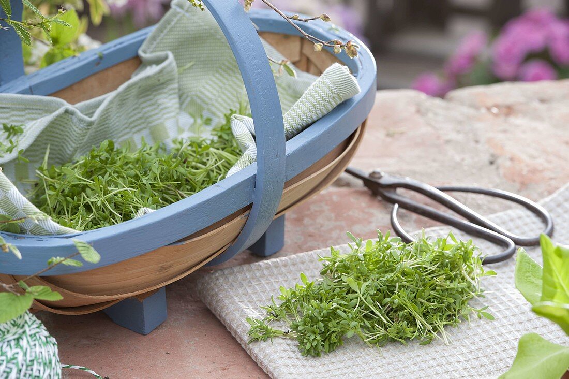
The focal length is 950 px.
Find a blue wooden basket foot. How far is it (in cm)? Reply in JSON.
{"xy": [140, 311], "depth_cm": 61.4}
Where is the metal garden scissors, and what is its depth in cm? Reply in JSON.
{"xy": [450, 203], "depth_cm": 73.5}
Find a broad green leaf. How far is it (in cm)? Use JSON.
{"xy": [528, 277], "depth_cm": 54.6}
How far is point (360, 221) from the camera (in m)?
0.767
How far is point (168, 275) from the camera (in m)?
0.589
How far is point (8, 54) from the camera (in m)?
0.712
